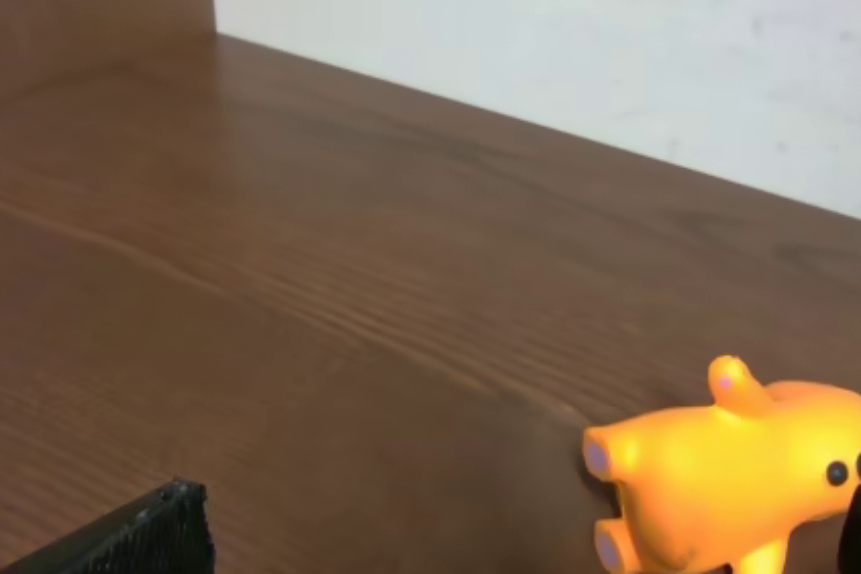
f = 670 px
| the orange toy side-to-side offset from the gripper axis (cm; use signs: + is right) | 8 |
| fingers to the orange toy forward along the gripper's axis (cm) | 12 |
